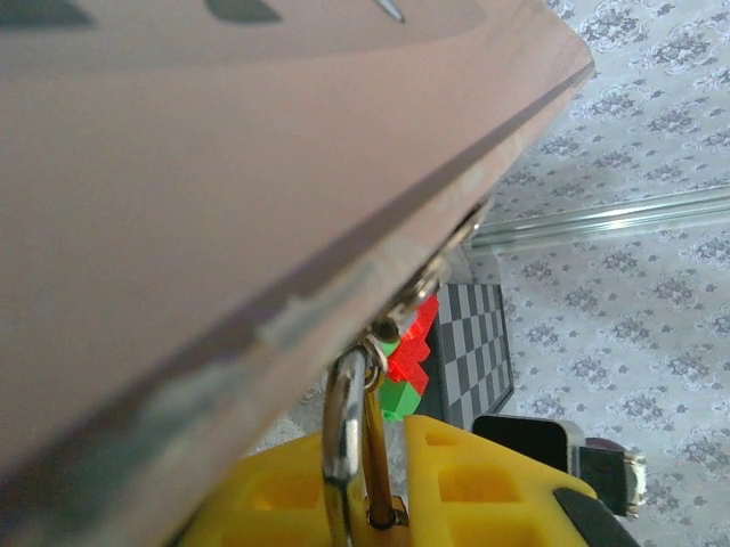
Give me the depth of point (537, 326). Answer in centimetres.
=> 75.5cm
need distance point (666, 430) to point (696, 515)
Answer in centimetres.
=> 10.5cm
Point (675, 215) is how far from the camera, in centimetres?
=> 70.2cm
Between point (537, 326) and point (675, 215), how far is it, in centimetres?
=> 27.6cm
